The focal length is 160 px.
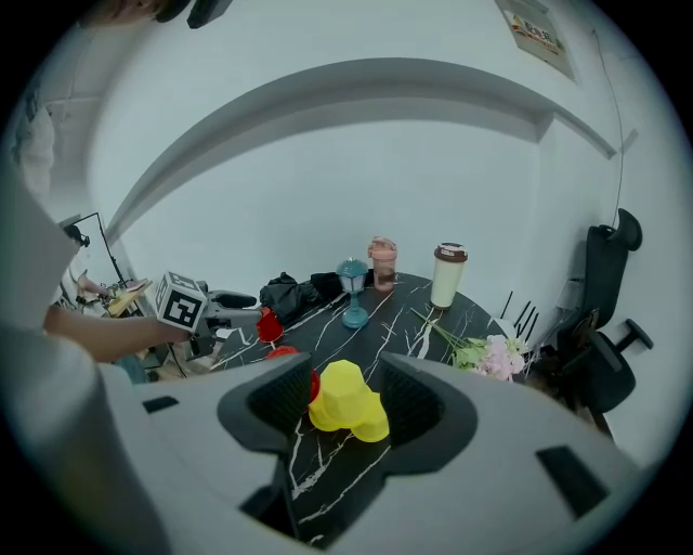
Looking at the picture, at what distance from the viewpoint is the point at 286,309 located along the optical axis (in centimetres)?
47.2

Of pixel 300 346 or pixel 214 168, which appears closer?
pixel 300 346

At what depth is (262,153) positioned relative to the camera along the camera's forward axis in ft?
1.833

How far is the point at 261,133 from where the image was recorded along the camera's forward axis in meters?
0.518

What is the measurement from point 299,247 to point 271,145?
0.467 metres

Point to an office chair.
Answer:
(601, 357)

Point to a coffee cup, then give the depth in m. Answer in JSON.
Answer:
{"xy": [446, 275], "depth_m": 0.398}

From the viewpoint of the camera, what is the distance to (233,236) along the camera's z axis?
0.766 metres

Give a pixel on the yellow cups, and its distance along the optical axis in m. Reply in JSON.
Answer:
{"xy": [348, 403], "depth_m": 0.151}

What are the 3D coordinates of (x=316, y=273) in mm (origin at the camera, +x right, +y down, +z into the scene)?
(-134, -1, 765)

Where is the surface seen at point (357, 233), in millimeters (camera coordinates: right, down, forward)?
(54, -170, 673)

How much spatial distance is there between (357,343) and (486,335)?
34.4 centimetres

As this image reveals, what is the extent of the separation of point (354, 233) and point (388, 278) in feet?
0.803

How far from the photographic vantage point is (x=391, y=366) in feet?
0.299

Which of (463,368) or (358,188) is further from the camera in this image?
(358,188)

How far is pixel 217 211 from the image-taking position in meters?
0.711

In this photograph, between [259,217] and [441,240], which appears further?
[259,217]

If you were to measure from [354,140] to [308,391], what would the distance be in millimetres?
712

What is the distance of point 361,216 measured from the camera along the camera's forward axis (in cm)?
63.8

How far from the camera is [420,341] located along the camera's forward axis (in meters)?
0.363
